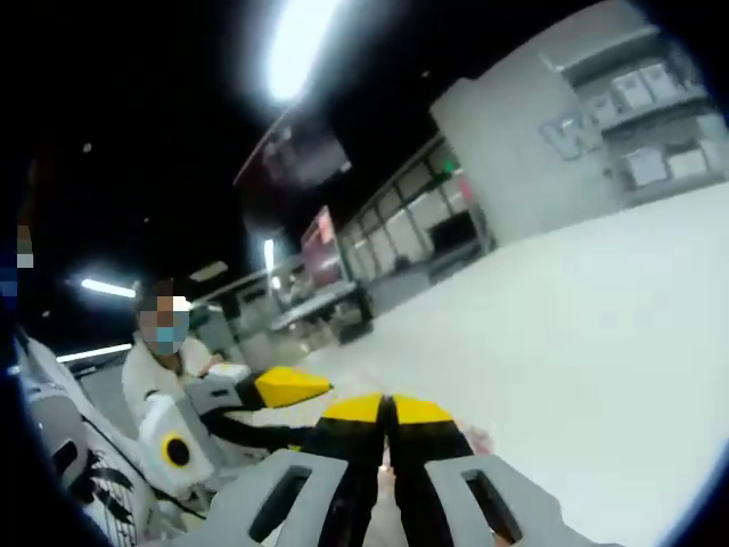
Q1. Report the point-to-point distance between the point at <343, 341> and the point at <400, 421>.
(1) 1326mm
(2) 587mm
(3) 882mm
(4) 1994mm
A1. (2)

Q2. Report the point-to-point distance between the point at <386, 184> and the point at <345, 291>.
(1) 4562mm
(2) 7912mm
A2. (1)

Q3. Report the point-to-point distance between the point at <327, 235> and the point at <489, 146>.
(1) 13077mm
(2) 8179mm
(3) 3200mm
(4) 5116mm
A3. (3)

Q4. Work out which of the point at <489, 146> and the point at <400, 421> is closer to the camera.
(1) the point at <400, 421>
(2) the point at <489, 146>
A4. (1)

